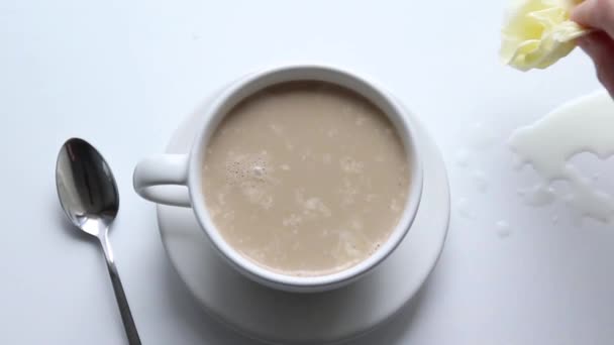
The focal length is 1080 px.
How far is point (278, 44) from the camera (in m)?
0.554
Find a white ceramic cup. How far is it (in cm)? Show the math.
Location: (192, 174)
Opposite edges: (135, 182), (420, 165)
Apparent size = sqrt((420 - 135)^2 + (182 - 165)^2) = 286 px
True size ≈ 12.6 cm
Depth = focal length * true size / apparent size = 1080 * 12.6 / 286 = 47.6 cm
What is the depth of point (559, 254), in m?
0.529
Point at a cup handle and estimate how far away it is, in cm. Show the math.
Location: (164, 180)
Opposite edges: (134, 169), (187, 189)
Apparent size = sqrt((187 - 134)^2 + (189 - 169)^2) = 57 px
True size ≈ 2.5 cm
Depth = focal length * true size / apparent size = 1080 * 2.5 / 57 = 47.4 cm
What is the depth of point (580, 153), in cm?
54.1
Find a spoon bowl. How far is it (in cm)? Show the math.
Location: (86, 187)
Opposite edges: (72, 139), (100, 233)
Apparent size = sqrt((100 - 72)^2 + (233 - 139)^2) = 98 px
True size ≈ 4.8 cm
Depth = focal length * true size / apparent size = 1080 * 4.8 / 98 = 52.9 cm
